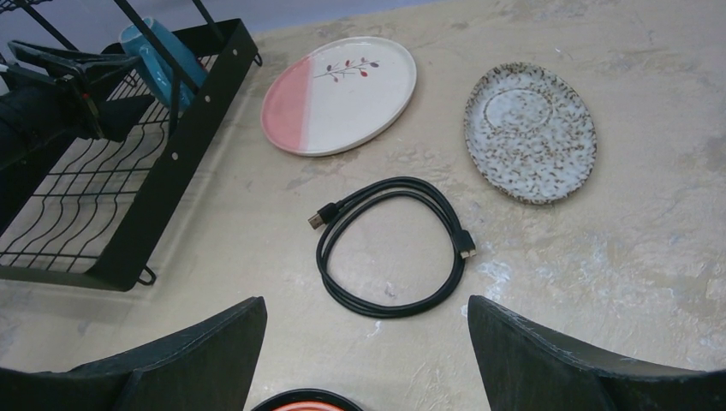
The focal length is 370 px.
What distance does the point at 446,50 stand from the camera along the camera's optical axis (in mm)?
474

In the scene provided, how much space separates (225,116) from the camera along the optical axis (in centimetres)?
53.7

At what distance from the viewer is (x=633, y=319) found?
25.7 cm

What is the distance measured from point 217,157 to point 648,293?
18.91 inches

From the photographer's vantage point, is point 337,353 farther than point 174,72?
No

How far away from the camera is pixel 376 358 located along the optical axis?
0.966ft

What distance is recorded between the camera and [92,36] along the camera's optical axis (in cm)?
73.3

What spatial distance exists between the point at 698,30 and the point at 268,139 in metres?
0.48

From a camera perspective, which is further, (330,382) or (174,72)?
(174,72)

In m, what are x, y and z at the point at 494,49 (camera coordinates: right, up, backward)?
(0.152, 0.195, -0.449)

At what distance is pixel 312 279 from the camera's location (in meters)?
0.35

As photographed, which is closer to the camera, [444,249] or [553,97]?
[444,249]

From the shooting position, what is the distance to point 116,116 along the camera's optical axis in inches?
18.21

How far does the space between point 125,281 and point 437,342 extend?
0.31 metres

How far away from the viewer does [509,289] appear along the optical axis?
0.29 meters

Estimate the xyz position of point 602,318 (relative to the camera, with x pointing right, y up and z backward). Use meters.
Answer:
(0.167, -0.077, -0.264)

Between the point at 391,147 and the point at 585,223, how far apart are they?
20.3cm

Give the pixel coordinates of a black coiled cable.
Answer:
[389, 248]
